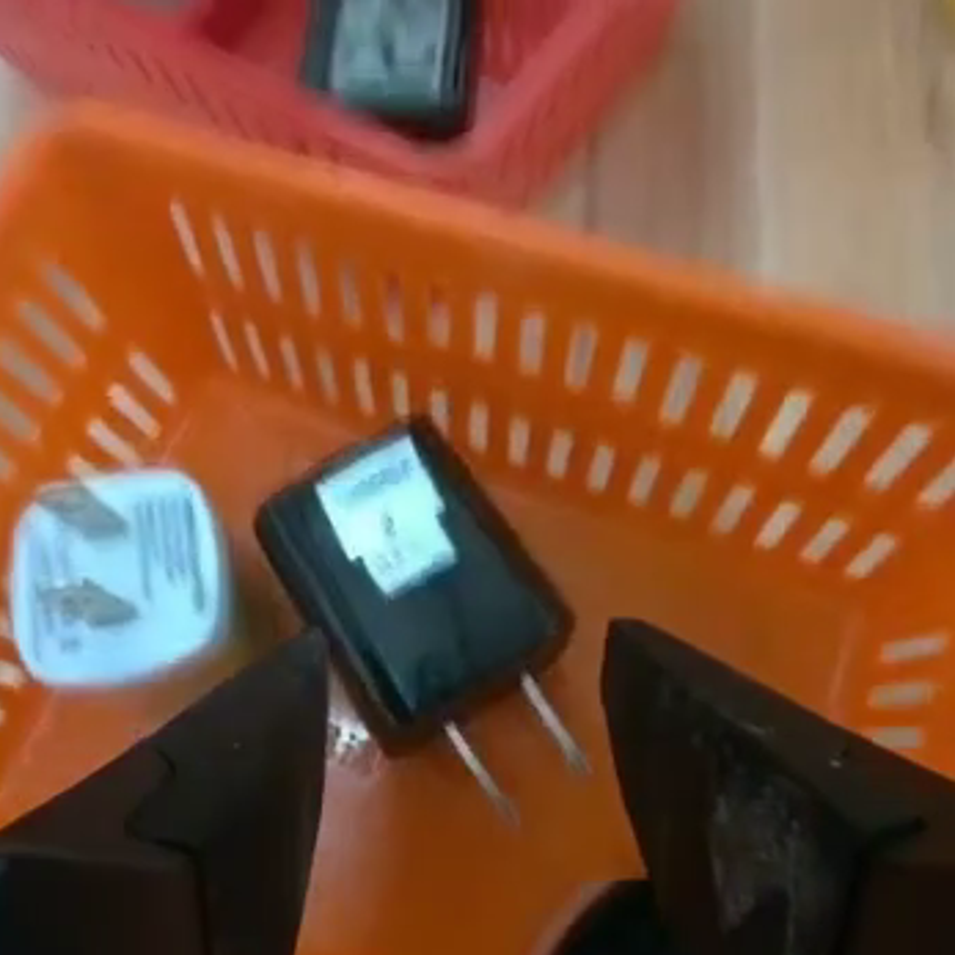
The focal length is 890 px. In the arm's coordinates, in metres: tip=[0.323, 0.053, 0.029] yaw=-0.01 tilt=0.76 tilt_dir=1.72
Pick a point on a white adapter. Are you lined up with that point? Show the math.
White adapter: pixel (116, 579)
Spot straight below the gripper: (483, 680)
Error right in the image ≈ -0.052 m
Error up in the image ≈ 0.015 m
Image right, in the arm's axes = (cos(yaw), sin(yaw)) = (cos(-0.01), sin(-0.01)) = (1.000, -0.010)
Image up, in the arm's axes = (-sin(yaw), cos(yaw)) = (0.010, 1.000)
Move = error right × image right + error up × image up = -0.052 × (1.000, -0.010) + 0.015 × (0.010, 1.000) = (-0.052, 0.016) m
Goal = tip + move = (0.323, 0.053) + (-0.052, 0.016) = (0.271, 0.069) m
Distance to move = √((-0.052)² + 0.016²) = 0.054 m
Lined up (within 0.02 m)? 0.054 ≥ 0.02, so no
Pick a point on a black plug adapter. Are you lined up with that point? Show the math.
Black plug adapter: pixel (411, 584)
Spot straight below the gripper: (483, 680)
Error right in the image ≈ -0.009 m
Error up in the image ≈ 0.014 m
Image right, in the arm's axes = (cos(yaw), sin(yaw)) = (cos(-0.01), sin(-0.01)) = (1.000, -0.010)
Image up, in the arm's axes = (-sin(yaw), cos(yaw)) = (0.010, 1.000)
Move = error right × image right + error up × image up = -0.009 × (1.000, -0.010) + 0.014 × (0.010, 1.000) = (-0.009, 0.014) m
Goal = tip + move = (0.323, 0.053) + (-0.009, 0.014) = (0.314, 0.067) m
Distance to move = √((-0.009)² + 0.014²) = 0.017 m
Lined up (within 0.02 m)? 0.017 < 0.02, so yes
